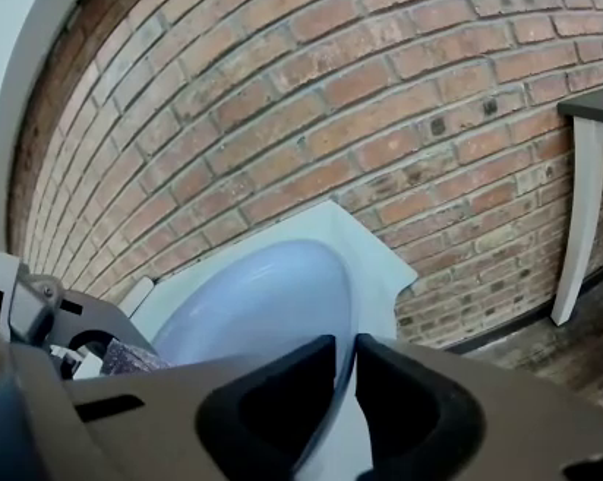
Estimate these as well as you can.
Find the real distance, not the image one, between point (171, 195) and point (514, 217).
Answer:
75.9 centimeters
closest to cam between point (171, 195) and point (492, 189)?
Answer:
point (492, 189)
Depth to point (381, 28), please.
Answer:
23.6 centimeters
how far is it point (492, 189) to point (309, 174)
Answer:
36.6 centimeters
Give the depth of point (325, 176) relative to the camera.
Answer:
38.3 centimeters
